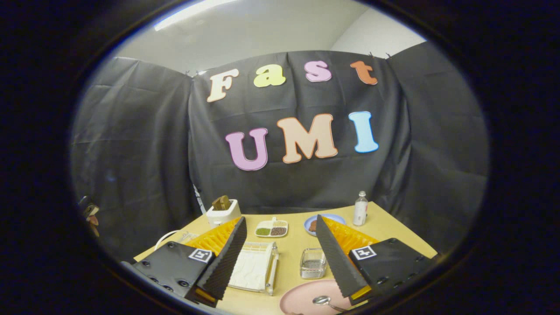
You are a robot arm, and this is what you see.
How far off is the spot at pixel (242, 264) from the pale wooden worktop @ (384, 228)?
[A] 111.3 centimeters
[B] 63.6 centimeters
B
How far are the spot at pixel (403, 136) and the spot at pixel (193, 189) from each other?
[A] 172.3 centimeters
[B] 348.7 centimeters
A
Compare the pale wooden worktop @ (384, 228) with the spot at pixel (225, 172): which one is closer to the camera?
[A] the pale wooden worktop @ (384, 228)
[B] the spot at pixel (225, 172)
A
